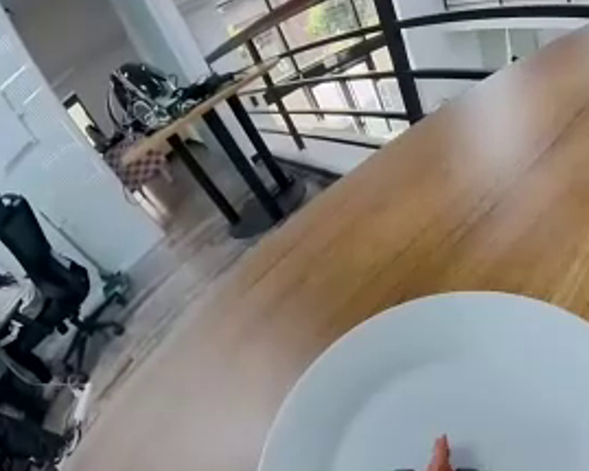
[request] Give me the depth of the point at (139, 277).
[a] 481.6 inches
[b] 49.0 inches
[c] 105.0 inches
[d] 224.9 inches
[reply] [c] 105.0 inches
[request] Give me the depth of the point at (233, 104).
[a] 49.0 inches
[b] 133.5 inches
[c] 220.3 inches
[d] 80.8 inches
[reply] [d] 80.8 inches
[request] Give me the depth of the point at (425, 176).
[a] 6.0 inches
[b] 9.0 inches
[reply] [b] 9.0 inches
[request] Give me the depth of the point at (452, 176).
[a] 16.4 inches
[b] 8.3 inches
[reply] [b] 8.3 inches
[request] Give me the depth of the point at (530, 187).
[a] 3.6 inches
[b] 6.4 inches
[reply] [b] 6.4 inches
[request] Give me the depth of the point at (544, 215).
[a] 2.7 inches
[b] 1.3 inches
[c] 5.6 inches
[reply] [c] 5.6 inches
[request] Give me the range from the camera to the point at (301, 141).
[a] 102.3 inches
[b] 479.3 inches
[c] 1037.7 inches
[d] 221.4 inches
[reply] [a] 102.3 inches
